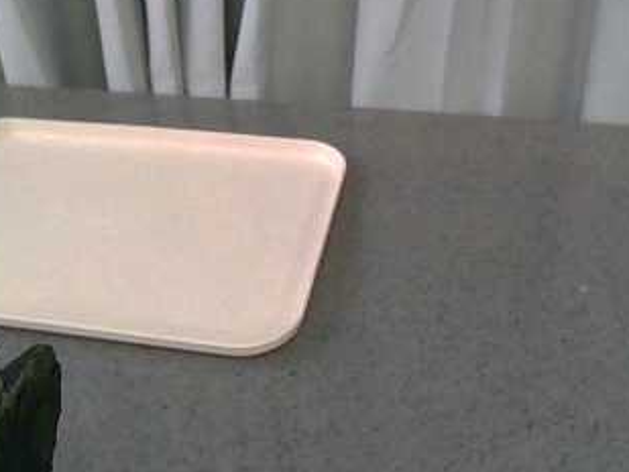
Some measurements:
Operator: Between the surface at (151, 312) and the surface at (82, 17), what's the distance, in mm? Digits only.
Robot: 352
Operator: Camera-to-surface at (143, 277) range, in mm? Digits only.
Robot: 503
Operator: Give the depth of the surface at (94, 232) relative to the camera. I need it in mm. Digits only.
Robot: 543
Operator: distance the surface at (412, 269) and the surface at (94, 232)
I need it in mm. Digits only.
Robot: 211
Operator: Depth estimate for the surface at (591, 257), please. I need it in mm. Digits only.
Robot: 515
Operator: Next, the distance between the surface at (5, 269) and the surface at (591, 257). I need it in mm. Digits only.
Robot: 371
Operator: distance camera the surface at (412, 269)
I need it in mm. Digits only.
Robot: 508
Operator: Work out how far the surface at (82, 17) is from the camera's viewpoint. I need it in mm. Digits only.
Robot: 711
